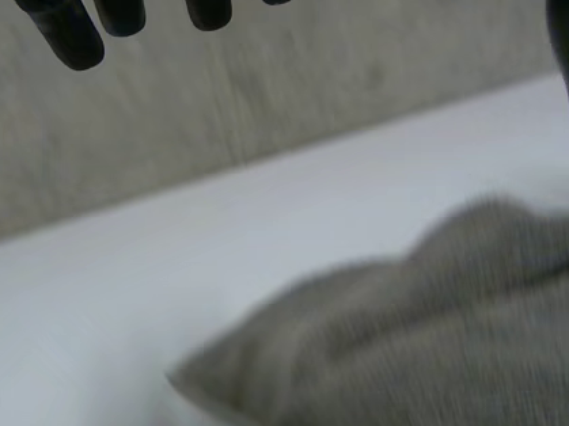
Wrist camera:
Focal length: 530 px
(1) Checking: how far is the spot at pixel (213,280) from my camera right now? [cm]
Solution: 51.6 cm
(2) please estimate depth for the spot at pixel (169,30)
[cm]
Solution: 61.8 cm
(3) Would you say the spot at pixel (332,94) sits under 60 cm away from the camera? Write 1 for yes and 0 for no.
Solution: 0
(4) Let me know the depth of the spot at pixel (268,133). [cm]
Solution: 70.6 cm
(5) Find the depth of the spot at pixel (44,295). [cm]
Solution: 53.0 cm
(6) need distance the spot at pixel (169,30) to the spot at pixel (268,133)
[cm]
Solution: 17.9 cm
